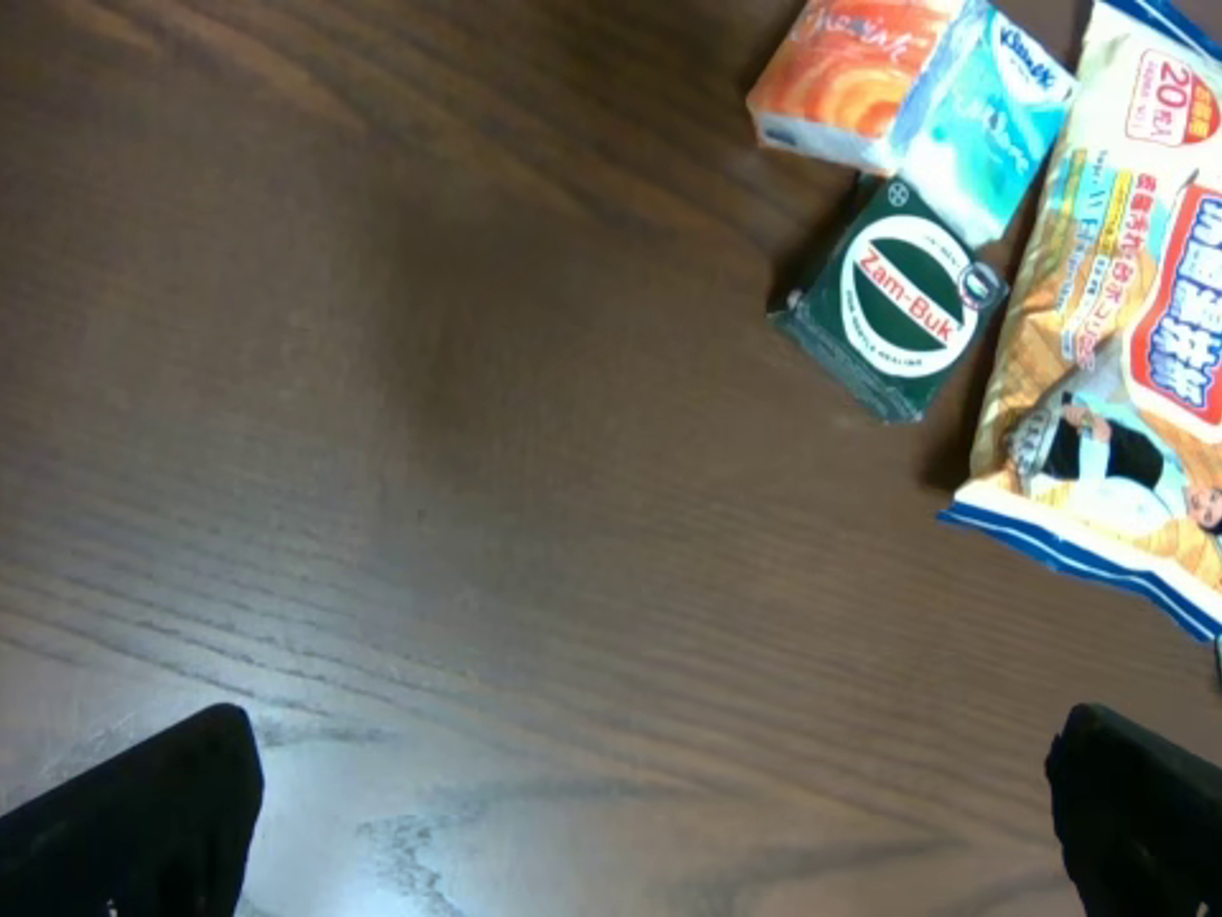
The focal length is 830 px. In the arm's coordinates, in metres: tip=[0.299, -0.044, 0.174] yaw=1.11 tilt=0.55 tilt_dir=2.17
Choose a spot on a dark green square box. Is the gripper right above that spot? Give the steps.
Dark green square box: at (892, 306)
Spot straight below the gripper: (479, 571)
Offset right in the image ≈ 0.136 m
Offset up in the image ≈ 0.092 m
Image right, in the arm's axes = (cos(yaw), sin(yaw)) = (cos(1.11), sin(1.11)) = (0.445, 0.896)
Image up, in the arm's axes = (-sin(yaw), cos(yaw)) = (-0.896, 0.445)
Move = offset right × image right + offset up × image up = 0.136 × (0.445, 0.896) + 0.092 × (-0.896, 0.445) = (-0.022, 0.163) m
New position = tip + move = (0.299, -0.044) + (-0.022, 0.163) = (0.277, 0.119) m
Length of the move = √((-0.022)² + 0.163²) = 0.164 m
Lined up (within 0.02 m)? 0.164 ≥ 0.02, so no
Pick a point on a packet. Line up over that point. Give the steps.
Packet: at (1164, 309)
Spot straight below the gripper: (479, 571)
Offset right in the image ≈ 0.242 m
Offset up in the image ≈ 0.095 m
Image right, in the arm's axes = (cos(yaw), sin(yaw)) = (cos(1.11), sin(1.11)) = (0.445, 0.896)
Image up, in the arm's axes = (-sin(yaw), cos(yaw)) = (-0.896, 0.445)
Move = offset right × image right + offset up × image up = 0.242 × (0.445, 0.896) + 0.095 × (-0.896, 0.445) = (0.023, 0.259) m
New position = tip + move = (0.299, -0.044) + (0.023, 0.259) = (0.322, 0.215) m
Length of the move = √(0.023² + 0.259²) = 0.260 m
Lined up to begin with (within 0.02 m)? 0.260 ≥ 0.02, so no
